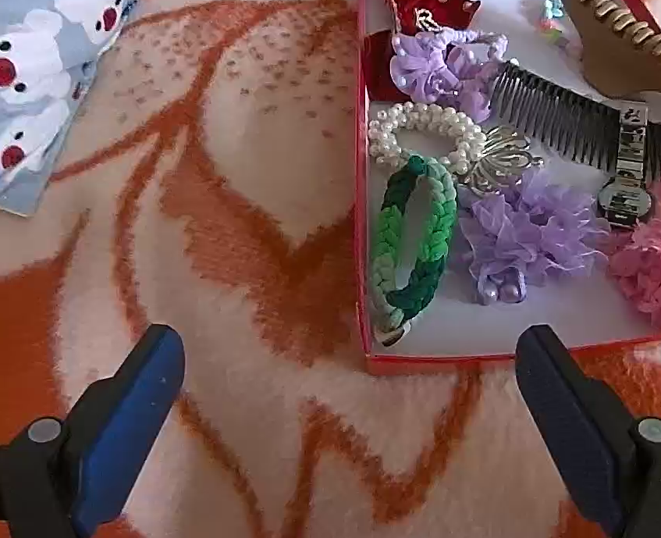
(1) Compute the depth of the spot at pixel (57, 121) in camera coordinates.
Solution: 287 mm
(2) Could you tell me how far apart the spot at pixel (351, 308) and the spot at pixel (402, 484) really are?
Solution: 81 mm
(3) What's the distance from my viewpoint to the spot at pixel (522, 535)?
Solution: 151 mm
